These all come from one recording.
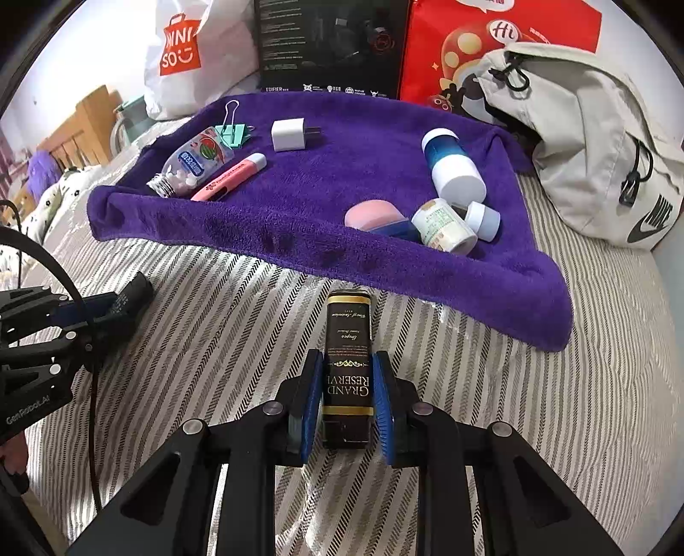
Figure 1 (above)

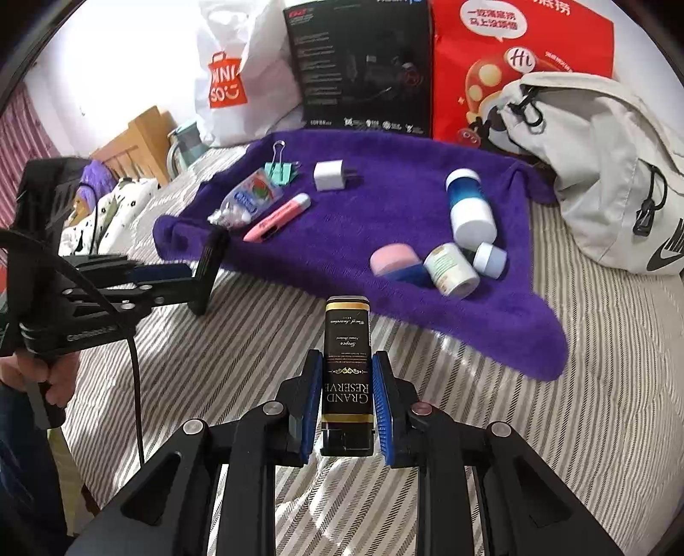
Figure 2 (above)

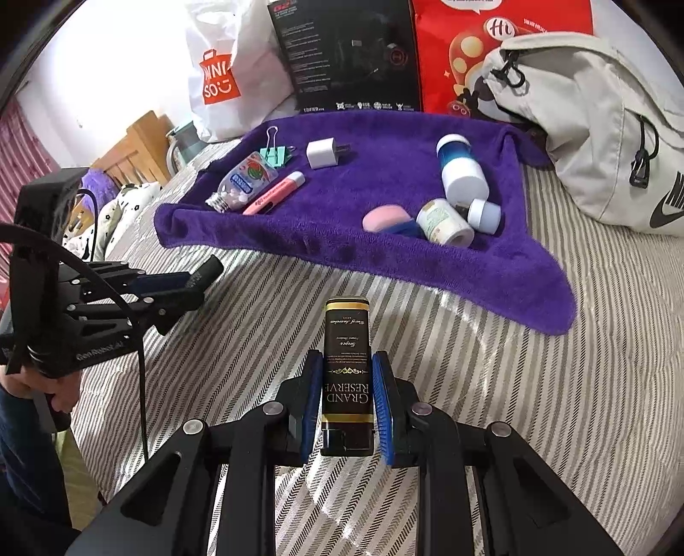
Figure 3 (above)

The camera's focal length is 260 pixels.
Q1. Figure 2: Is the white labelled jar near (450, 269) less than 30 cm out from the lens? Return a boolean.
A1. true

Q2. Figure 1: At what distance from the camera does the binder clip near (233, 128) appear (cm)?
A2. 21.3 cm, roughly.

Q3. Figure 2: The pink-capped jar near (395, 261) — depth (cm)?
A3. The camera is 18.0 cm from the pink-capped jar near (395, 261).

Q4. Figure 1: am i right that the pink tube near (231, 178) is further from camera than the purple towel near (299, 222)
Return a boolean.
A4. true

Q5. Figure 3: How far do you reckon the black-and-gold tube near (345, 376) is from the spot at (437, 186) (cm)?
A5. About 18.3 cm.

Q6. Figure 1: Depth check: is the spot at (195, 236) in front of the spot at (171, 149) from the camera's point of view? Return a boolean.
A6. true

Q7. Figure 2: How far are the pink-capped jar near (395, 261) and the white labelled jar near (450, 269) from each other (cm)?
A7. That's roughly 3.9 cm.

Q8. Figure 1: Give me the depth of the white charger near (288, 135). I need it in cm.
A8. About 19.8 cm from the camera.

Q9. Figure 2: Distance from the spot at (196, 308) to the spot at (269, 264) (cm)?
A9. Estimated: 7.9 cm.

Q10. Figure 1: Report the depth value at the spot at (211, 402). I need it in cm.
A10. Roughly 11.2 cm.

